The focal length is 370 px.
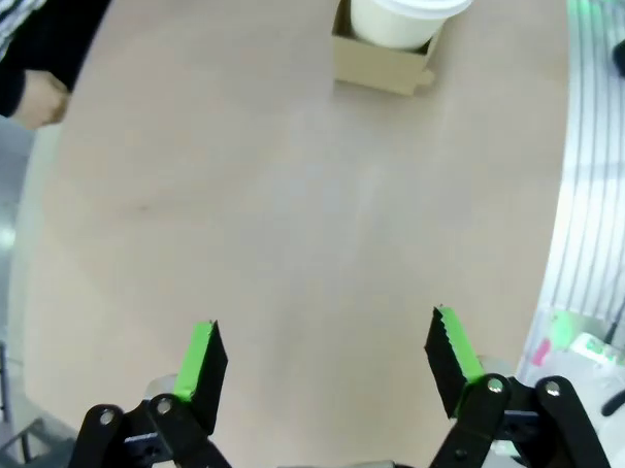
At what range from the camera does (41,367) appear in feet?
1.313

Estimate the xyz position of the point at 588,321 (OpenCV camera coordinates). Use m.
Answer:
(0.421, 0.132, 0.451)

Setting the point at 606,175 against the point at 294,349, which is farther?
the point at 606,175

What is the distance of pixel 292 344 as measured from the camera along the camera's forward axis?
1.194 ft

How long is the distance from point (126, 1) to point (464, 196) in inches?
19.75

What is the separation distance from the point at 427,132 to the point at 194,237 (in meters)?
0.263

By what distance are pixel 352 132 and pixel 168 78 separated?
0.224 meters

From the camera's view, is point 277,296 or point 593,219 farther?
point 593,219

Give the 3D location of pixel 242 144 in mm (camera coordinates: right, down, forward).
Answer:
(-72, -93, 376)

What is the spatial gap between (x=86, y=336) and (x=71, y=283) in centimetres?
6.8

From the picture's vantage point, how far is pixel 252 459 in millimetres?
365

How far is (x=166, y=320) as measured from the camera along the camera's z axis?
0.380 m

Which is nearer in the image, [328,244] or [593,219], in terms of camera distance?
[328,244]

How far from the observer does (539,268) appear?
13.35 inches

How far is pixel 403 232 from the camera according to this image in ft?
1.166

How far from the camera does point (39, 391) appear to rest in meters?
0.400

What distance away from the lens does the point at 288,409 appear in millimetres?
362

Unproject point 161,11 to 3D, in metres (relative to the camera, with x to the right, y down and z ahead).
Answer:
(-0.194, -0.287, 0.396)

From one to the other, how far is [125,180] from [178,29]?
197 millimetres

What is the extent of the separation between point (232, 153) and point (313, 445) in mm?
323

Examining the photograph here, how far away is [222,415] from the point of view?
370 millimetres
